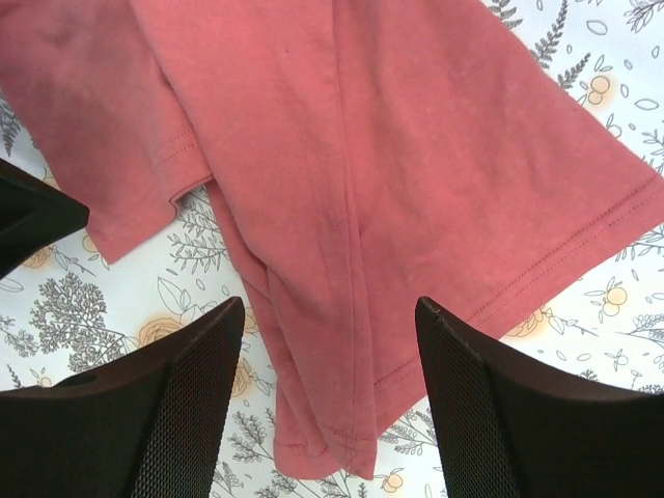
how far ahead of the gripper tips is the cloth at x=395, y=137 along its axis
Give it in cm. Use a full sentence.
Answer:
The approach-axis offset between the TCP and the cloth at x=395, y=137 is 10.3 cm.
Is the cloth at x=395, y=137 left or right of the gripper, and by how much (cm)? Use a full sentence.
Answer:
Laterally, the cloth at x=395, y=137 lies away from the gripper tips by 3.4 cm right.
